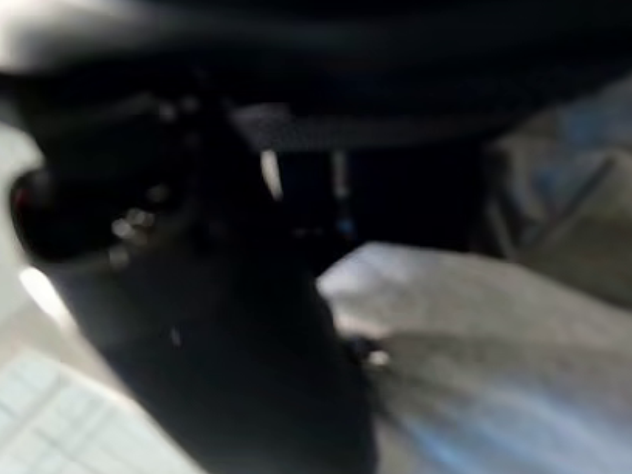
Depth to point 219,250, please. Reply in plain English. The distance from the camera to point 219,250 is 6.9 cm.
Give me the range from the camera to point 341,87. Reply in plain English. The range from the camera to point 341,87 is 6.3 cm.
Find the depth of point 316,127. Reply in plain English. The scene depth at point 316,127 is 8.4 cm.
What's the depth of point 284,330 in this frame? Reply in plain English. From the lens, point 284,330 is about 7.7 cm away.
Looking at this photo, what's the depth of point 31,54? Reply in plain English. Along the camera's viewing axis, point 31,54 is 5.9 cm out.
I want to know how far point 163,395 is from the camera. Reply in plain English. From the viewpoint of this photo, point 163,395 is 7.8 cm away.
